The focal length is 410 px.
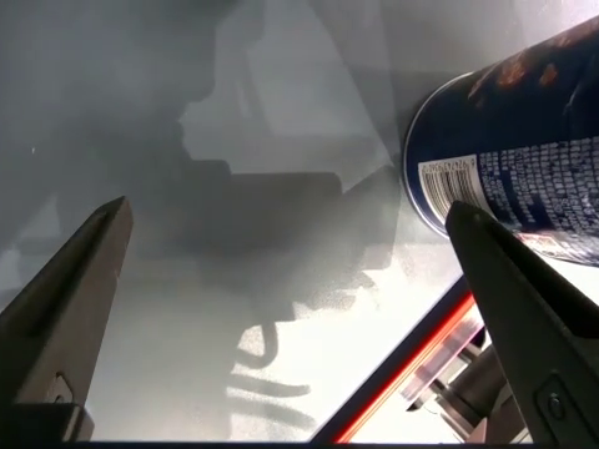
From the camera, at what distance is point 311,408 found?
16.4cm

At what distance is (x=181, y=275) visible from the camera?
15.2 centimetres

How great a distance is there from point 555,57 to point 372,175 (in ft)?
0.235

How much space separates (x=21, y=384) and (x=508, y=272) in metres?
0.102

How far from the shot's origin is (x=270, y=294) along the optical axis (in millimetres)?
158

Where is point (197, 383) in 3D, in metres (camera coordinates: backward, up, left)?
(-0.156, -0.062, 0.040)

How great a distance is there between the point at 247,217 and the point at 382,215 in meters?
0.052

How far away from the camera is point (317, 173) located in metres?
0.157

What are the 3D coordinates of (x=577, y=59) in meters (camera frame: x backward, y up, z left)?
(-0.091, 0.034, -0.057)

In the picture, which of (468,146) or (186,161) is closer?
(468,146)

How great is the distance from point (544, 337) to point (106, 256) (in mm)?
103

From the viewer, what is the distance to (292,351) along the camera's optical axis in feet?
0.528

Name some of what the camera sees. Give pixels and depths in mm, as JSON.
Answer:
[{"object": "blue can", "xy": [562, 137], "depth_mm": 91}]

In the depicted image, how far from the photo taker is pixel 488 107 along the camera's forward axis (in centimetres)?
11.5

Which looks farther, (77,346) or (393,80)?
(393,80)

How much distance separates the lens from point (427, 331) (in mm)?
169

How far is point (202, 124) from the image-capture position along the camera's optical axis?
149 mm

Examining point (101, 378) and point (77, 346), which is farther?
point (101, 378)
